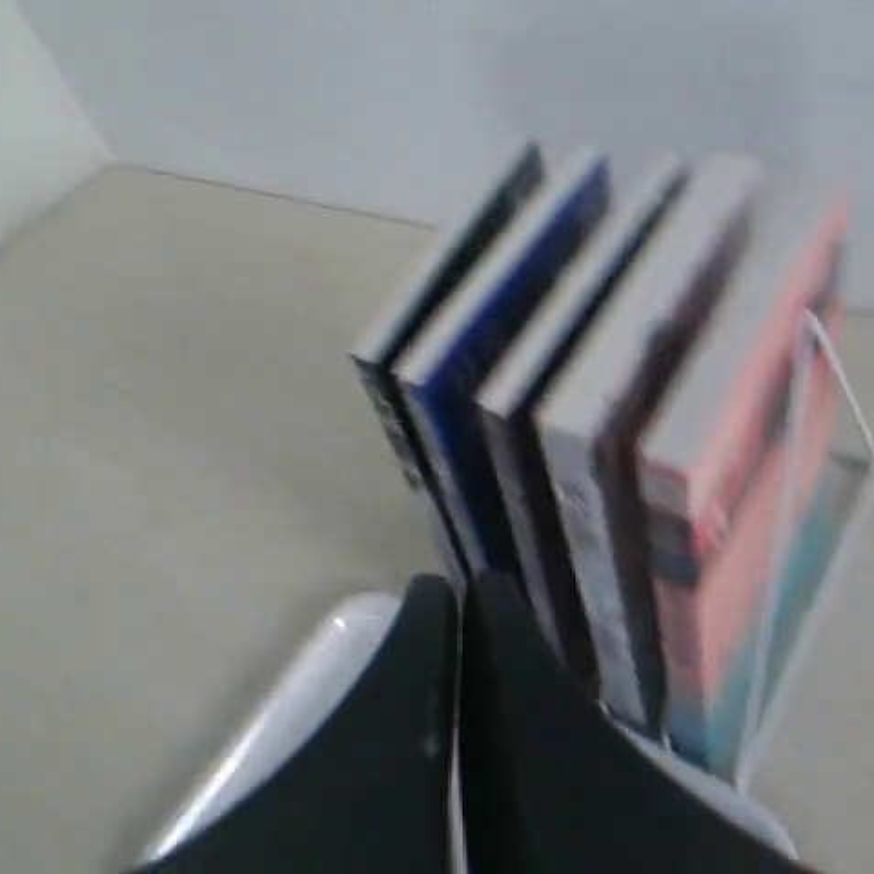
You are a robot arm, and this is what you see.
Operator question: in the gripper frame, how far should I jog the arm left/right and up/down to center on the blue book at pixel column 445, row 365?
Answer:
0.4 centimetres left, then 3.1 centimetres down.
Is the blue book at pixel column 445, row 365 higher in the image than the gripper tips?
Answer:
Yes.
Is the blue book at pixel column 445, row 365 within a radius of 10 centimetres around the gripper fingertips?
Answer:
No.
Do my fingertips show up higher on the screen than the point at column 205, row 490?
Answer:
No.
